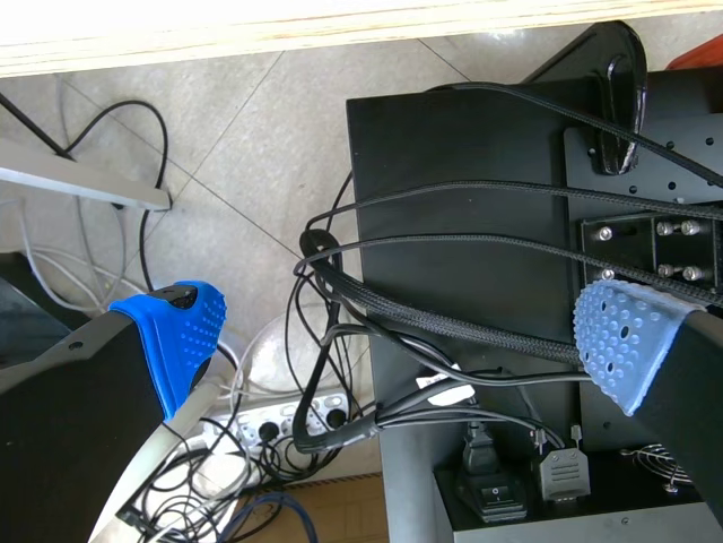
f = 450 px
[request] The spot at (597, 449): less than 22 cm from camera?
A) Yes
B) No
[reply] B) No
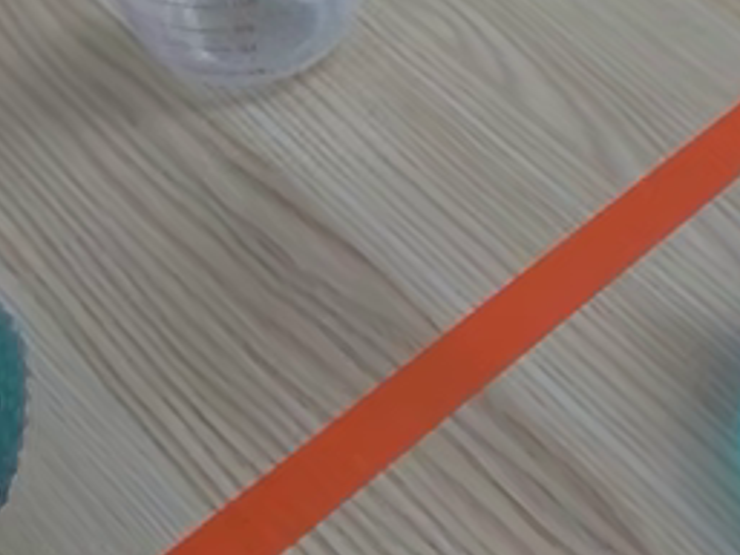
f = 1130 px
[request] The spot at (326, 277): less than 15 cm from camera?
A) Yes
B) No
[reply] B) No
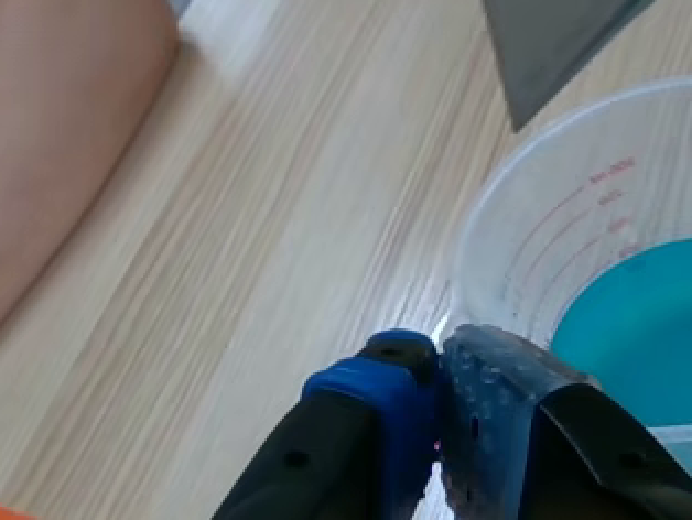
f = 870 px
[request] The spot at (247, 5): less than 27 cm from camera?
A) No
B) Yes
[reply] A) No
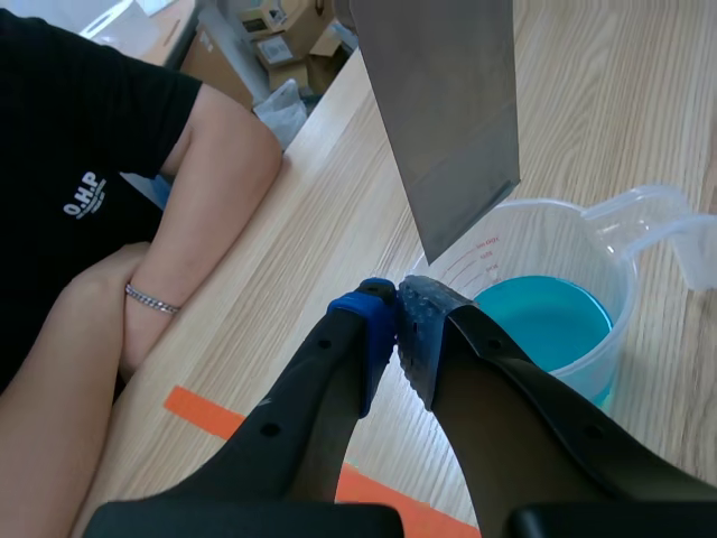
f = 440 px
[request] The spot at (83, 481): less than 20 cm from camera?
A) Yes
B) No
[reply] B) No
